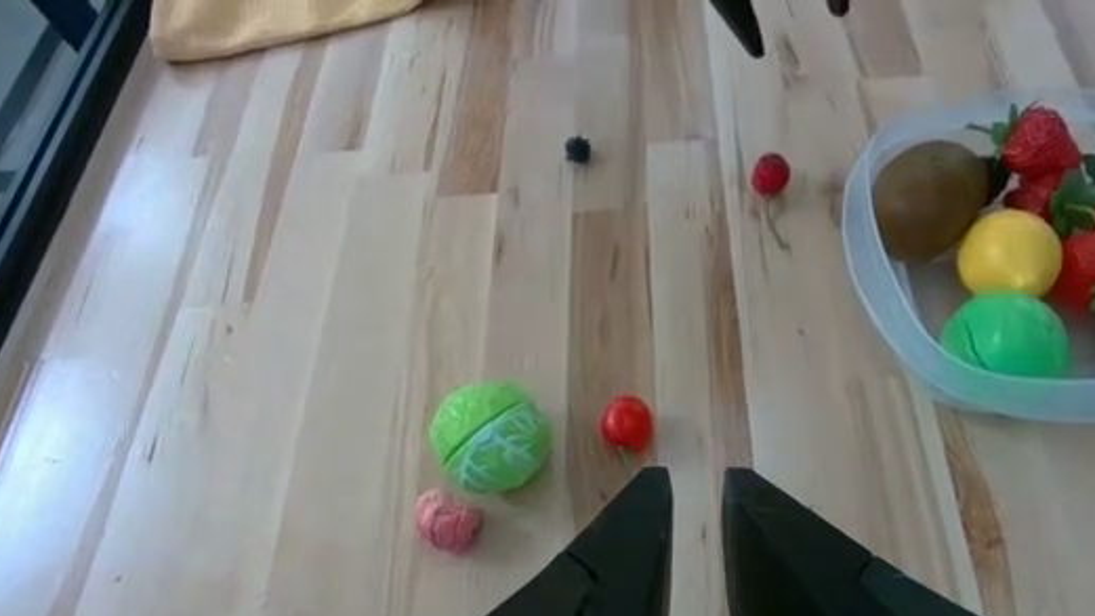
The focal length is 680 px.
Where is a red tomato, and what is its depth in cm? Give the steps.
Pixel: (625, 423)
Edge pixels: (620, 450), (636, 396)
Size in the image = √((636 − 620)² + (450 − 396)²) = 56 px
Actual size ≈ 2.5 cm
Distance from the camera = focal length × actual size / size in the image = 680 × 2.5 / 56 = 30.4 cm
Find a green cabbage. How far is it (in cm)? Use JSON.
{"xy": [486, 438], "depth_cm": 27.9}
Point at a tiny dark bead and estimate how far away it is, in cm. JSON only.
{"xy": [579, 150], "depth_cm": 39.3}
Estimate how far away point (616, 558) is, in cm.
7.3
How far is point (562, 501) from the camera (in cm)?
30.3
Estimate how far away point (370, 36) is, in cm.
46.4
